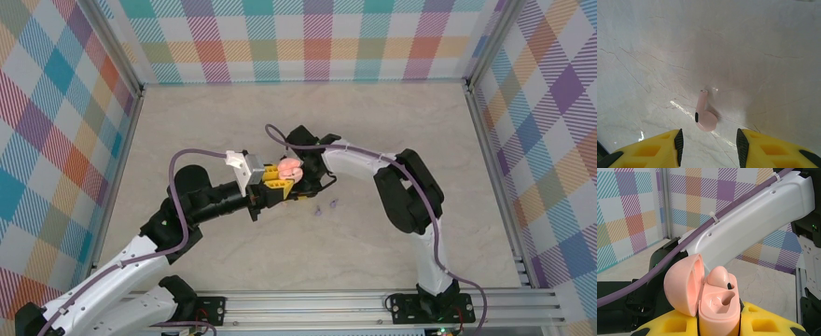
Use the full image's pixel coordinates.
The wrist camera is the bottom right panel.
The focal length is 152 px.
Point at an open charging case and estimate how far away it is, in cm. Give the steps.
Pixel: (717, 316)
Opposite edges: (678, 261), (738, 332)
Size in pixels = sqrt((738 - 678)^2 + (332 - 261)^2) = 93 px
Real size: about 4.4 cm
Distance = focal length * real size / size in pixels = 152 * 4.4 / 93 = 7.2 cm
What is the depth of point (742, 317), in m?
0.069
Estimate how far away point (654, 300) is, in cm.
18.6
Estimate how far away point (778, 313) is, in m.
0.477
